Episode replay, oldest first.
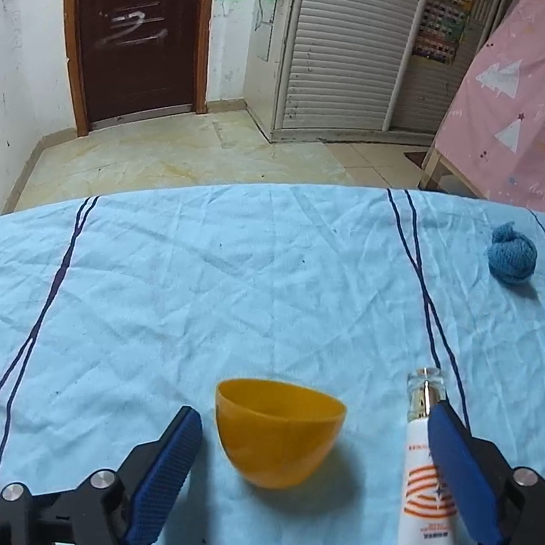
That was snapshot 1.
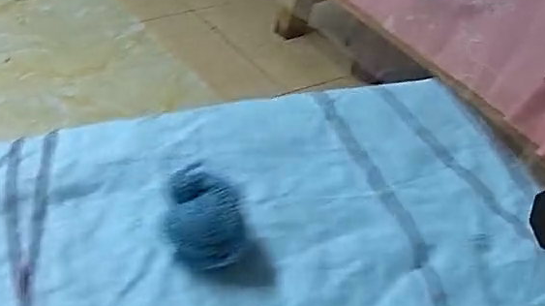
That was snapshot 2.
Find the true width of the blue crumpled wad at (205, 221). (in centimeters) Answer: roughly 3.0 cm
